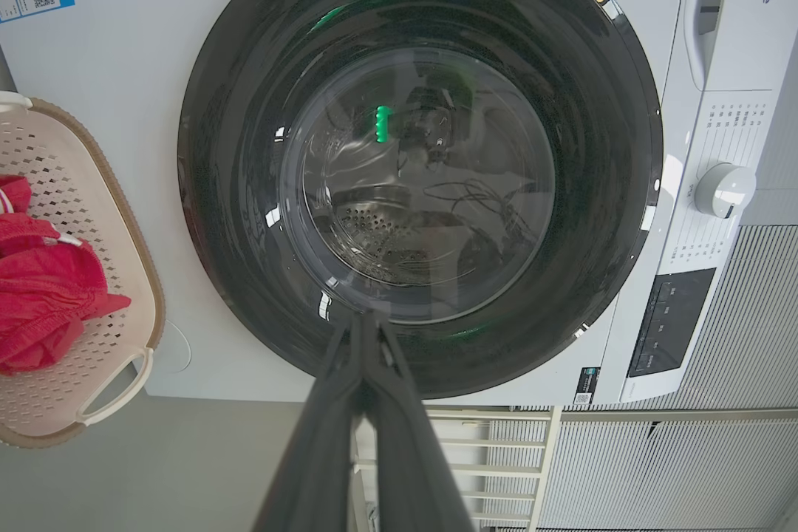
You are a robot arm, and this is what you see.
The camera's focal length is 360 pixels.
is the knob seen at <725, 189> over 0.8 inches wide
Yes
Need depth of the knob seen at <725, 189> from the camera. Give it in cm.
Along the camera's viewing axis, the knob seen at <725, 189> is 33 centimetres out.
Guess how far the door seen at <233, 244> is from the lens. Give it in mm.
Along the camera's viewing axis, the door seen at <233, 244> is 389 millimetres out.
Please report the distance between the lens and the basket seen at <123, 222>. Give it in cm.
The basket seen at <123, 222> is at a depth of 41 centimetres.
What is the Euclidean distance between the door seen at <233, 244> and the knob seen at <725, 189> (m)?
The straight-line distance between the door seen at <233, 244> and the knob seen at <725, 189> is 0.49 metres.
